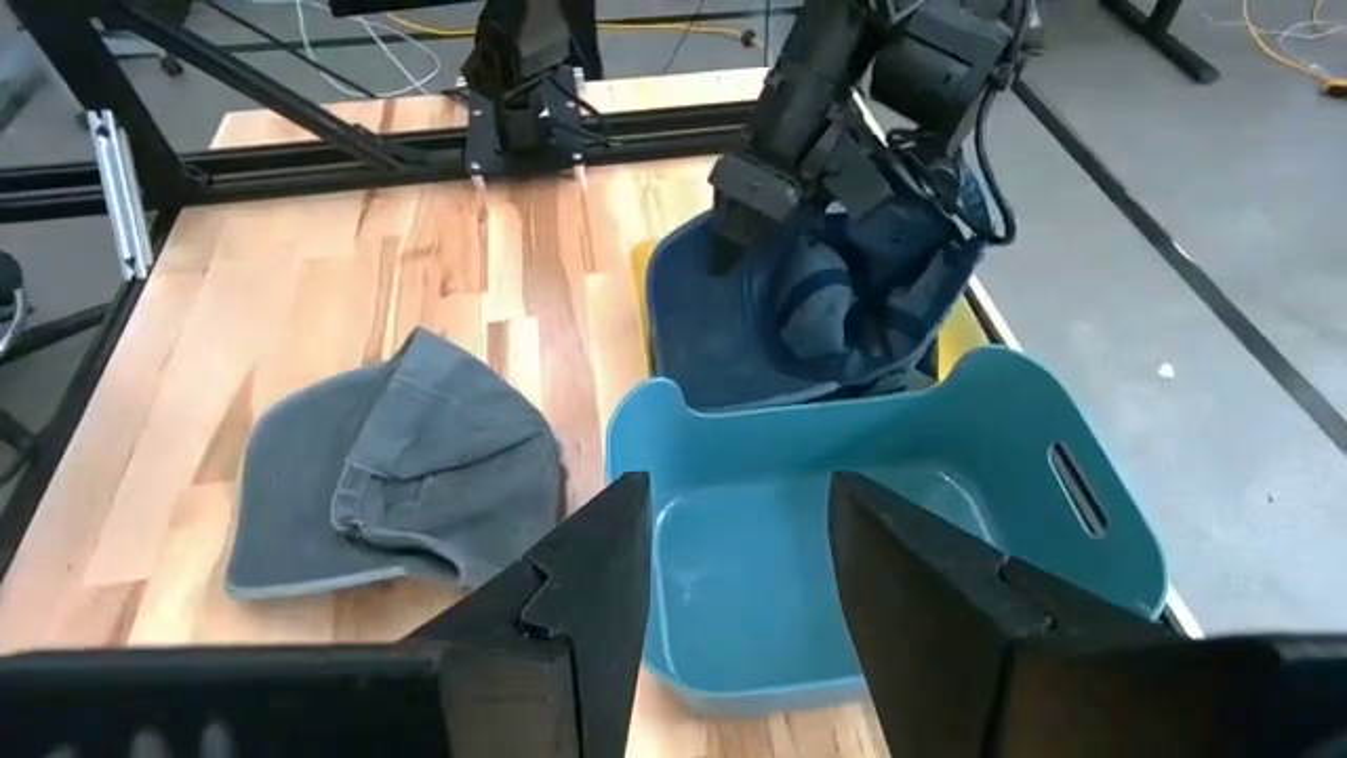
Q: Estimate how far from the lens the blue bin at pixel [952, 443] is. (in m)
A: The blue bin at pixel [952, 443] sits about 0.480 m away.
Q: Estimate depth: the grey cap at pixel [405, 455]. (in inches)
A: Estimated at 19.4 in.
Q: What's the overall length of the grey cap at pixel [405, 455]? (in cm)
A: I make the grey cap at pixel [405, 455] about 22.6 cm.
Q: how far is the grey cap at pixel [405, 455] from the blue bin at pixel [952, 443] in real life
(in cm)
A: It comes to 39.2 cm.
